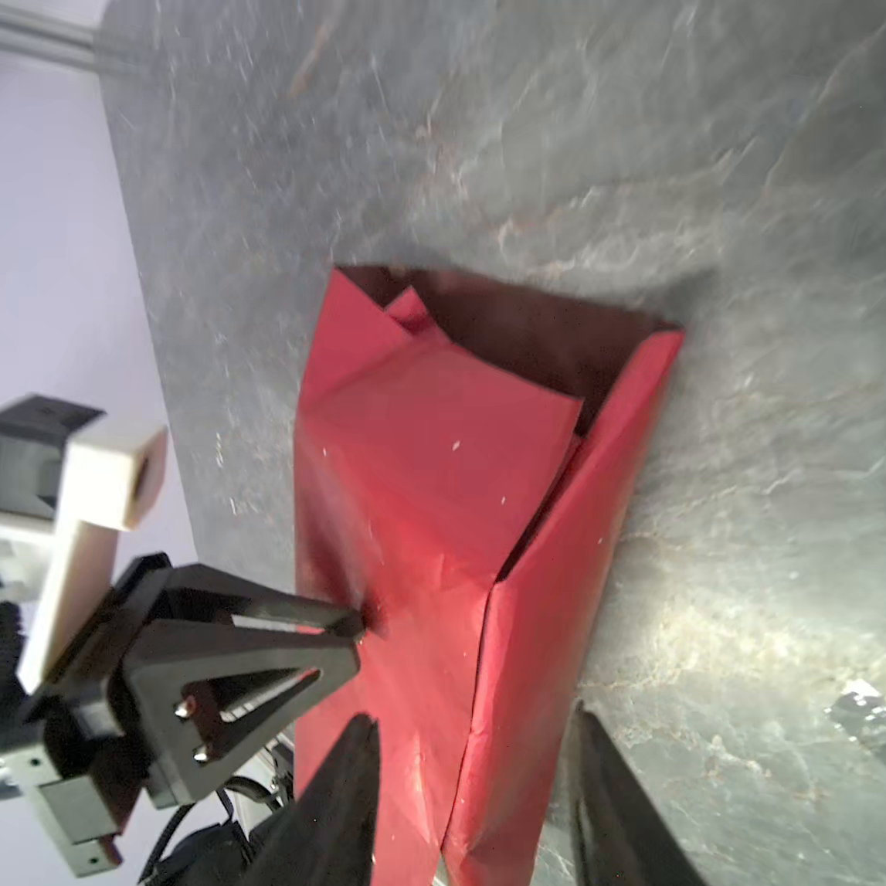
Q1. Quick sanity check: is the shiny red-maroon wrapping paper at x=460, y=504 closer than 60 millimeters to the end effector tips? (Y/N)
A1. N

